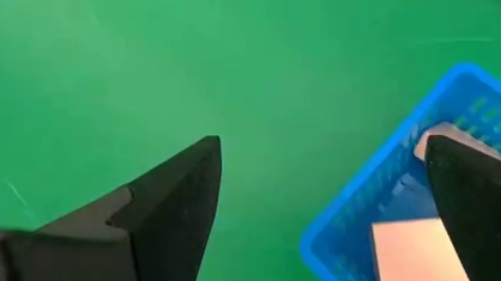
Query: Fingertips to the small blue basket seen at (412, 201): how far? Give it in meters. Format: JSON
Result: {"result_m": 0.115}
